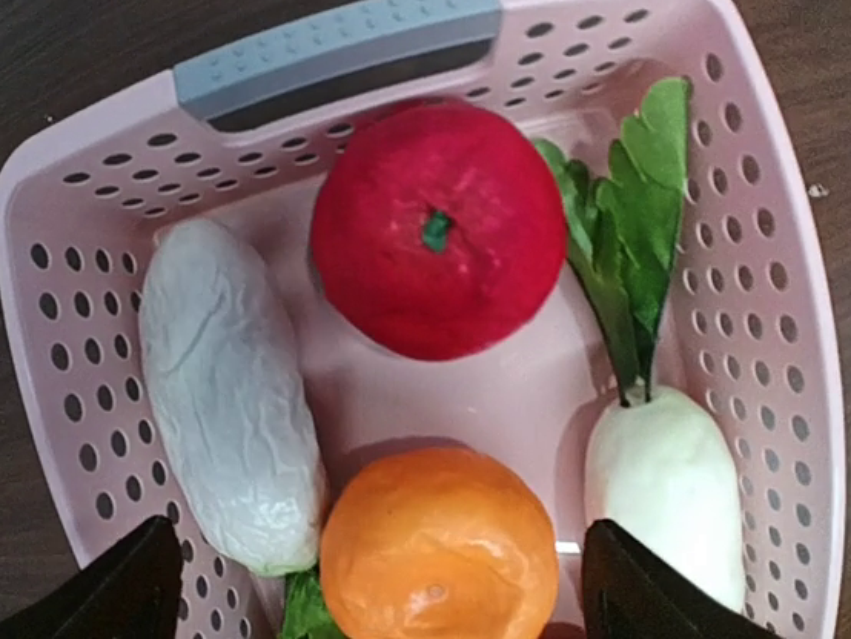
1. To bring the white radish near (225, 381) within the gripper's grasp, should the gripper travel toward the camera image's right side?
no
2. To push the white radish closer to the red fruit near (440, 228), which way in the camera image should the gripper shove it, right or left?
right
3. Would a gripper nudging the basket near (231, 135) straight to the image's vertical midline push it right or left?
right
